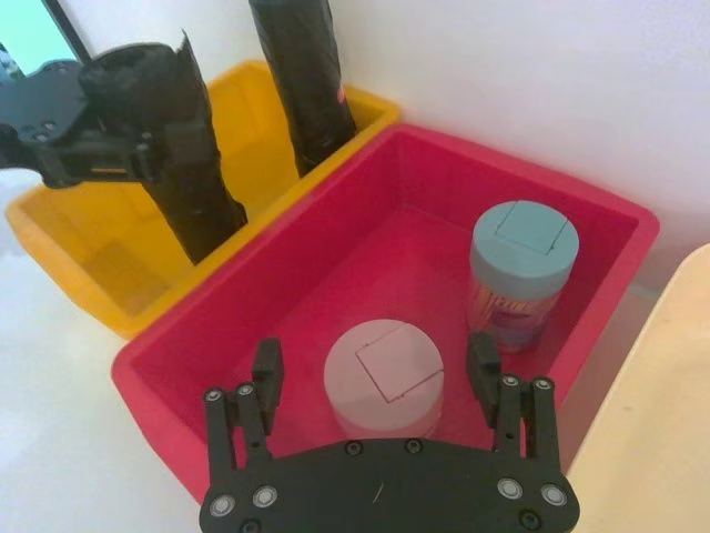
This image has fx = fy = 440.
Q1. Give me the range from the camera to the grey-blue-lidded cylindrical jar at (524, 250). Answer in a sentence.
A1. The depth at the grey-blue-lidded cylindrical jar at (524, 250) is 20.4 cm.

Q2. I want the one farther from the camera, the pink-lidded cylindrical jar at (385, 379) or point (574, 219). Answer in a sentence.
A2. When the pink-lidded cylindrical jar at (385, 379) and point (574, 219) are compared by camera distance, the farther is point (574, 219).

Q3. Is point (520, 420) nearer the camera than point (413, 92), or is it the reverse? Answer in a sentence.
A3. Between point (520, 420) and point (413, 92), the lens is nearest to point (520, 420).

